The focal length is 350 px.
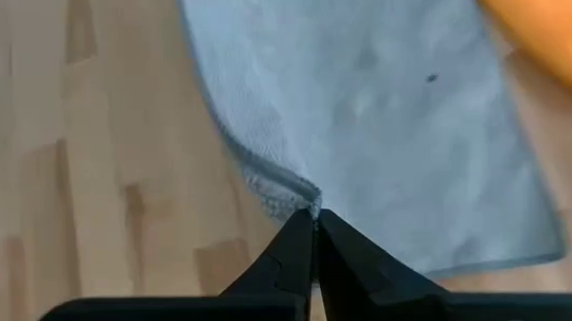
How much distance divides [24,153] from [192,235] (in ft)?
0.542

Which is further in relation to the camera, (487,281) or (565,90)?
(565,90)

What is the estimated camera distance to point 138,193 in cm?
26.4

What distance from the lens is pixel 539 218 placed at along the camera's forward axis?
0.230 meters

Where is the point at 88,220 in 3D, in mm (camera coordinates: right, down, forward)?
(-152, 46, 263)

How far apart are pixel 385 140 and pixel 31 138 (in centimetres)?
29.1

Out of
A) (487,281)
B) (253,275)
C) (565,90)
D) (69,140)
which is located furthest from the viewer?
(69,140)

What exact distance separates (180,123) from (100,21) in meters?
0.133

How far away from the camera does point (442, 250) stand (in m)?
0.231

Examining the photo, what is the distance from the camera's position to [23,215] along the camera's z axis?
0.269 m

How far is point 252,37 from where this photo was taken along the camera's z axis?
288 mm

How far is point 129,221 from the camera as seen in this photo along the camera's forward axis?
0.259 meters

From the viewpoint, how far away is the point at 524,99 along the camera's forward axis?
25.3 centimetres

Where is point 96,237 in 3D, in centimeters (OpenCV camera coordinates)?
(-14.4, 5.9, 25.8)

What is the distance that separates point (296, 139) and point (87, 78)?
19.2cm

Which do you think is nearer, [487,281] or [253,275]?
[253,275]

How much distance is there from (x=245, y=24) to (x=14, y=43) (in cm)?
21.9

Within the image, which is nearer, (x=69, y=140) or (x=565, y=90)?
(x=565, y=90)

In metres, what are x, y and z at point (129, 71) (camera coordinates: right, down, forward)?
(-0.135, -0.076, 0.294)

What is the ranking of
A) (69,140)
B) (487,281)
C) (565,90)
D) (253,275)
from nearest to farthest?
(253,275) → (487,281) → (565,90) → (69,140)

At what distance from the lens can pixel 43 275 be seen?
255mm

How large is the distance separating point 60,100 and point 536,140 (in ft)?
1.242

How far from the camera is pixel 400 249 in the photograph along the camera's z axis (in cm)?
23.4
